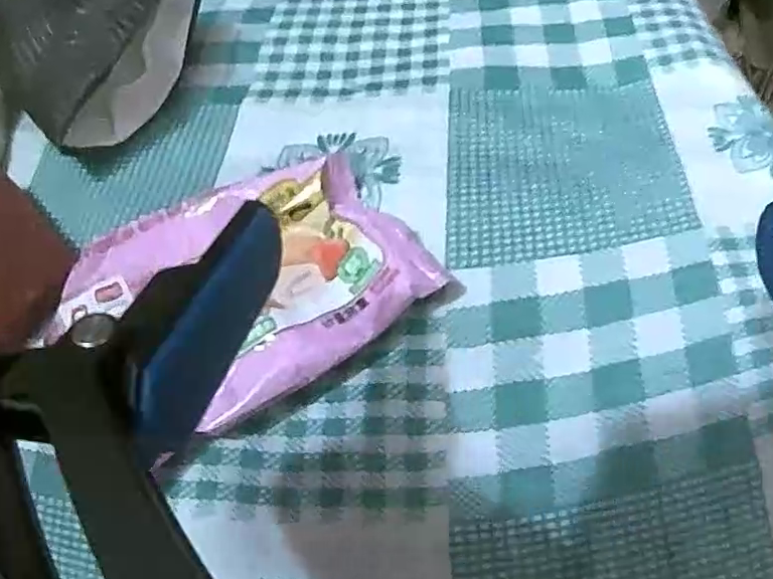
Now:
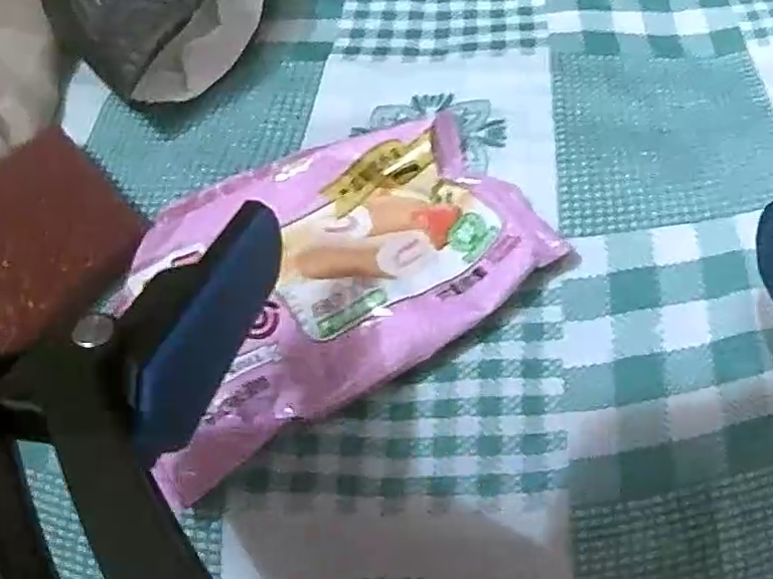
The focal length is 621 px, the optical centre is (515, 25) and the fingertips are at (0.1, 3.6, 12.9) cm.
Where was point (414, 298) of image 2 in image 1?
[301, 326]
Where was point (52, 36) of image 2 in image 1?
out of view
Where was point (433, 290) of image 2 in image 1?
[319, 318]
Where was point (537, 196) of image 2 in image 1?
[427, 230]
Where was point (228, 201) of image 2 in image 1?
[146, 237]
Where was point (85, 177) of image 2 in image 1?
[27, 216]
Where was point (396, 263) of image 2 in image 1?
[287, 294]
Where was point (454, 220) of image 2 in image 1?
[343, 254]
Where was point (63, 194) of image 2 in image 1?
[8, 232]
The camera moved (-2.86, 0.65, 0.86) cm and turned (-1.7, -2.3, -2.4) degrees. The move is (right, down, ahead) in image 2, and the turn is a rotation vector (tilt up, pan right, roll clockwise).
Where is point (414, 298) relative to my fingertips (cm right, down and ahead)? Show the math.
Match in image 1: (301, 326)
Lens distortion: too large to triangulate
Estimated depth ≈ 13.7 cm
Right of the camera ≈ -2.4 cm
Down from the camera ≈ 6.5 cm
Offset = (right, down, depth) − fingertips = (-2.4, 6.5, 13.7) − (0.1, 3.6, 12.9) = (-2.5, 2.9, 0.8) cm
Between the fingers? no
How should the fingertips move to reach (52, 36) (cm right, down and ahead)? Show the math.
Match in image 1: out of view, so can't triangulate
Estimated depth ≈ 18.9 cm
Right of the camera ≈ -17.7 cm
Down from the camera ≈ 0.4 cm
Offset = (right, down, depth) − fingertips = (-17.7, 0.4, 18.9) − (0.1, 3.6, 12.9) = (-17.8, -3.2, 6.0) cm
Between the fingers? no
